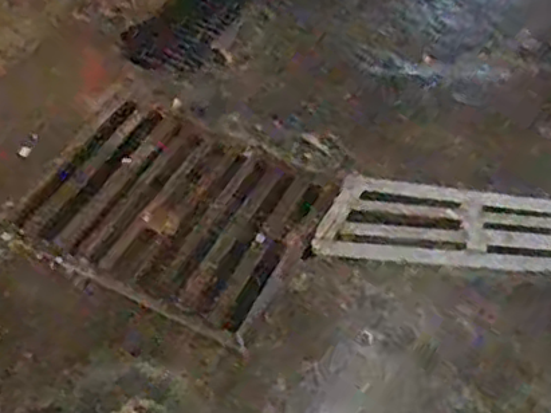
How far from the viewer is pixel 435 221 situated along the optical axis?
1995 millimetres

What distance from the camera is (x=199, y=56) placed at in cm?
243.8

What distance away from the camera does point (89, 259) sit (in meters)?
1.811

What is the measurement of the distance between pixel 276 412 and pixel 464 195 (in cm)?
77.5

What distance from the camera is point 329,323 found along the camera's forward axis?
1.766 meters

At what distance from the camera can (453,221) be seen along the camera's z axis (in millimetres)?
1987

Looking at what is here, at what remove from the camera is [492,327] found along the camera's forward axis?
70.43 inches

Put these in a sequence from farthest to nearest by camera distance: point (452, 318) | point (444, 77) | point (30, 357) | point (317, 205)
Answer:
point (444, 77) → point (317, 205) → point (452, 318) → point (30, 357)

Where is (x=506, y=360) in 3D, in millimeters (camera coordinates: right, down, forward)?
(506, 337, 1735)

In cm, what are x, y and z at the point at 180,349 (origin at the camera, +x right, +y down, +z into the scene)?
(-20.4, 30.6, 167.5)

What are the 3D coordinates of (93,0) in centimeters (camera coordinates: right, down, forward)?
(-59.7, -67.4, 255.0)

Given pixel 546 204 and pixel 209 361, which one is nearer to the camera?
pixel 209 361

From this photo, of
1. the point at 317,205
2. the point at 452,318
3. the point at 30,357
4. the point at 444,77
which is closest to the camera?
the point at 30,357

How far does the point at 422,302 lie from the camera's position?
1.854 m

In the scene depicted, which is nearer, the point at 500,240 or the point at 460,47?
the point at 500,240

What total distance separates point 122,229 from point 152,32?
84.5 centimetres

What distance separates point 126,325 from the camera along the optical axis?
1.704 meters

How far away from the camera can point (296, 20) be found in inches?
107.28

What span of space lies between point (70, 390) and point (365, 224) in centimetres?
82.7

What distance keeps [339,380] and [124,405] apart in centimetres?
44.7

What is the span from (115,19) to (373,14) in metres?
0.898

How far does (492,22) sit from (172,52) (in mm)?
1073

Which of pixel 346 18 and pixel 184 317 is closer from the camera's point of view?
pixel 184 317
